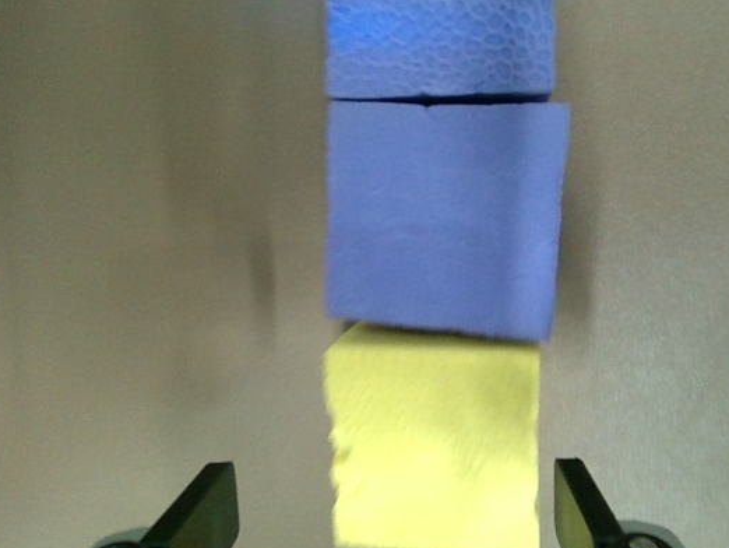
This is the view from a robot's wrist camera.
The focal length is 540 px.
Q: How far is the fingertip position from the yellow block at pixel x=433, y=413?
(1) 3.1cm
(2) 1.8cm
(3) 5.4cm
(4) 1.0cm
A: 1
